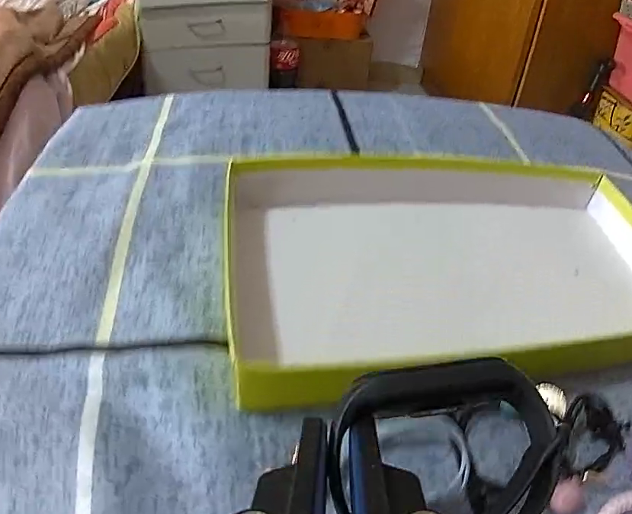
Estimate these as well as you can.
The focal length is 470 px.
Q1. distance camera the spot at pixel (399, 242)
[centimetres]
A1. 27.4 centimetres.

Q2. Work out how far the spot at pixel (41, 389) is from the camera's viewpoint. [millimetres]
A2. 182 millimetres.

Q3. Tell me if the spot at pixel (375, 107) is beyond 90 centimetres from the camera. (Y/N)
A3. N.

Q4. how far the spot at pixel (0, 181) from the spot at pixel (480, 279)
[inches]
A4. 23.7 inches.

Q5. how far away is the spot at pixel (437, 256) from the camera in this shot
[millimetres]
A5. 268 millimetres.

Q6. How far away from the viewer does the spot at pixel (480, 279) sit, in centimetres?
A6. 25.6 centimetres.

